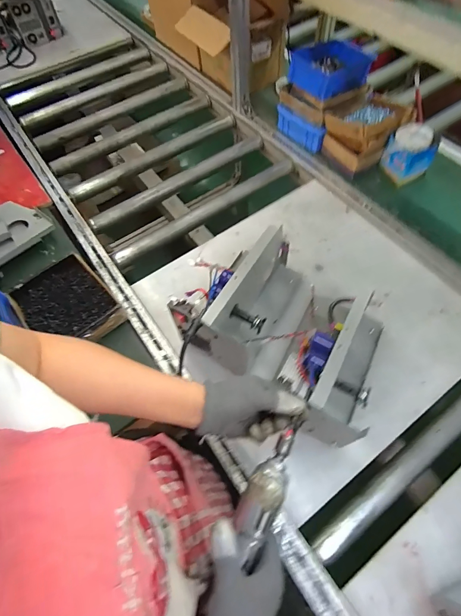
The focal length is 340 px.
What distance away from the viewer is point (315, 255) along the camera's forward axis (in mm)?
830

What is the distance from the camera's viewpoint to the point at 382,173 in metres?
0.942

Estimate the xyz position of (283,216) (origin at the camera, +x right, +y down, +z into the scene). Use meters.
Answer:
(0.139, -0.241, 0.888)

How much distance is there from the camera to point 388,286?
76.4 cm

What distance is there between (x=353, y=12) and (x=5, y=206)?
36.06 inches

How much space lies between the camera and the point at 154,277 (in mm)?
810

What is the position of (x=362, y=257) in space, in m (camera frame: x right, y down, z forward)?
(0.312, -0.122, 0.805)

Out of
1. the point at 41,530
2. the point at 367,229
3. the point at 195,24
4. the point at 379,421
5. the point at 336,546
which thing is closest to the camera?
the point at 41,530

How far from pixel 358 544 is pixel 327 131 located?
3.060 feet

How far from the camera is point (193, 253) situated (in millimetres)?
841

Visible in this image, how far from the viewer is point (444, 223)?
0.853 meters

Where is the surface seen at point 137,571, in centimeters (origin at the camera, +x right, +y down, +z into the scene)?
(-6.5, 18.3, 24.2)

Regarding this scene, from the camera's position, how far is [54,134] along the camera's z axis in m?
1.108

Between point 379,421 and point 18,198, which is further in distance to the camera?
point 18,198

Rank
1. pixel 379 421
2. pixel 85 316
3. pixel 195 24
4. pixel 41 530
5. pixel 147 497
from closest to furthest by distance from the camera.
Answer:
pixel 41 530, pixel 147 497, pixel 379 421, pixel 85 316, pixel 195 24

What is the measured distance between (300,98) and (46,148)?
83.5 cm

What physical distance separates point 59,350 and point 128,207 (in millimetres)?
662

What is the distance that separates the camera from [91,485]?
0.785 ft

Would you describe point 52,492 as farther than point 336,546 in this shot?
No

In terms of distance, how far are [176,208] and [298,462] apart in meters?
0.943

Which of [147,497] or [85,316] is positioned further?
[85,316]

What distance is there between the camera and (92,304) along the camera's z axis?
28.38 inches

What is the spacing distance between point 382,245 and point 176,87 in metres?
0.982
